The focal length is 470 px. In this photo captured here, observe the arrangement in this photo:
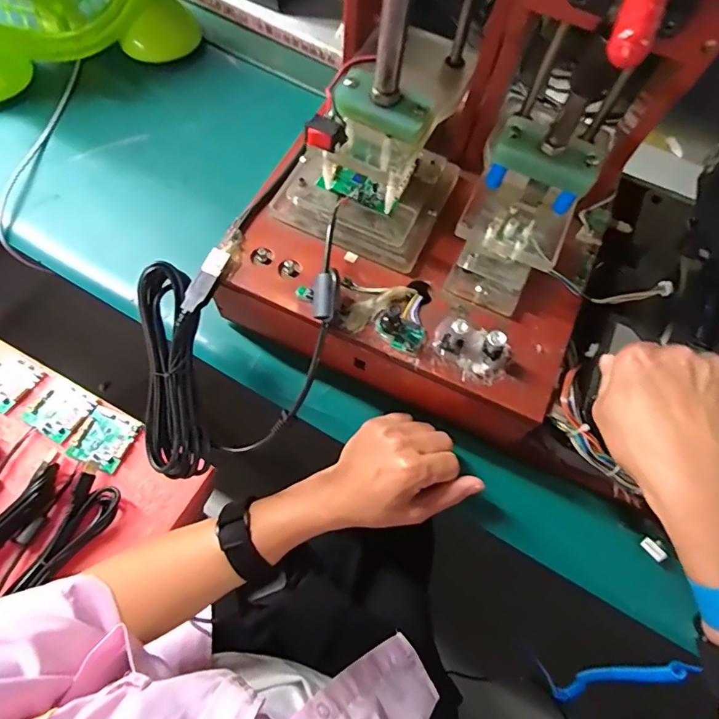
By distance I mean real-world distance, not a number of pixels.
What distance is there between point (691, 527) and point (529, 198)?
0.703 feet

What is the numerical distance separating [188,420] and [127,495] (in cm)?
24.3

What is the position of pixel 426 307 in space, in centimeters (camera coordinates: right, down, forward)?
(4.6, -3.6, 32.6)

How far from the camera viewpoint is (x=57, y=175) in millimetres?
460

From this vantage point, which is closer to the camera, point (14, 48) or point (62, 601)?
point (62, 601)

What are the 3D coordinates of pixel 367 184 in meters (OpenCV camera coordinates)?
(0.006, -0.123, 0.333)

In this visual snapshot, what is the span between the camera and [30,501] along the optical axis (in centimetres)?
46.5

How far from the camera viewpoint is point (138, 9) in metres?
0.48

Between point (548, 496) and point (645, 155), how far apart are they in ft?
1.16

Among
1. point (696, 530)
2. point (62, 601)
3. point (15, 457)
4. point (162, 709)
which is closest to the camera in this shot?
point (696, 530)

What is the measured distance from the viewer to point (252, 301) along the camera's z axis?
0.38 meters

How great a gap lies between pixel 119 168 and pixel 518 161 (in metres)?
0.38

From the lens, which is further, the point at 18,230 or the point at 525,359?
the point at 18,230

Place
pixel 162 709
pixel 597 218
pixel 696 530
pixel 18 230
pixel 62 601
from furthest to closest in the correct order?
pixel 18 230 → pixel 597 218 → pixel 62 601 → pixel 162 709 → pixel 696 530

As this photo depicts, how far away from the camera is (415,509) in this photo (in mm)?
326

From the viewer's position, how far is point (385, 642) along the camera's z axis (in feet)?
1.68

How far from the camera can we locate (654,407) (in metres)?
0.25

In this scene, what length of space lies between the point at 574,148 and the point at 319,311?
178 mm

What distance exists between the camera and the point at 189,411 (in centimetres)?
31.6

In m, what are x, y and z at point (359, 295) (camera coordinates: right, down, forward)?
(0.000, -0.045, 0.329)

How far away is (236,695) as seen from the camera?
28.2 centimetres

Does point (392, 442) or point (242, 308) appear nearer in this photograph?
point (392, 442)

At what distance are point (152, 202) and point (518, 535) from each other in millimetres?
459
